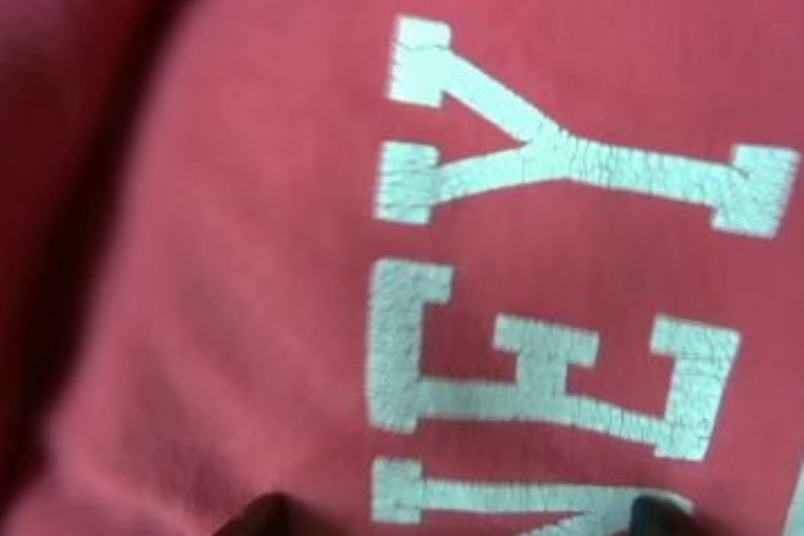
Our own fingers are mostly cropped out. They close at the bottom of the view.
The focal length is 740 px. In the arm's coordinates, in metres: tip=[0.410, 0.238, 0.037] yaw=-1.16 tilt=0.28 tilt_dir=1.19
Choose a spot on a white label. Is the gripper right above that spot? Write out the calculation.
White label: at (556, 347)
Spot straight below the gripper: (475, 531)
Gap right in the picture ≈ 0.009 m
Gap up in the picture ≈ 0.024 m
Picture right, in the arm's axes = (cos(yaw), sin(yaw)) = (cos(-1.16), sin(-1.16)) = (0.399, -0.917)
Picture up, in the arm's axes = (-sin(yaw), cos(yaw)) = (0.917, 0.399)
Move = gap right · picture right + gap up · picture up = 0.009 · (0.399, -0.917) + 0.024 · (0.917, 0.399) = (0.026, 0.001) m
New position = tip + move = (0.410, 0.238) + (0.026, 0.001) = (0.436, 0.239) m
Length of the move = √(0.026² + 0.001²) = 0.026 m
Lined up (within 0.02 m)? 0.026 ≥ 0.02, so no
